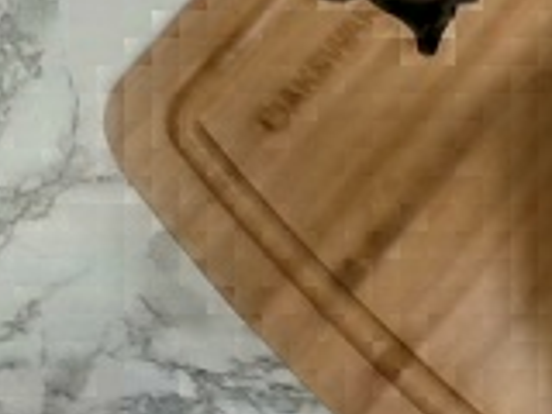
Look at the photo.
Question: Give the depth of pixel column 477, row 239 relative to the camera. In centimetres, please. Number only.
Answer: 26.5

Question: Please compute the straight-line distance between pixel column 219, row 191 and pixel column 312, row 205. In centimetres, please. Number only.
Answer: 2.5

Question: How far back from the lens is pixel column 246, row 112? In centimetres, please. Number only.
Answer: 28.4

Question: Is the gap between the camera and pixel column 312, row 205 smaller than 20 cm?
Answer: no

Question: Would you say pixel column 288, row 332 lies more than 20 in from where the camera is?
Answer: no

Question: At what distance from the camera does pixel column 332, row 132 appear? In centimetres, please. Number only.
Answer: 27.8

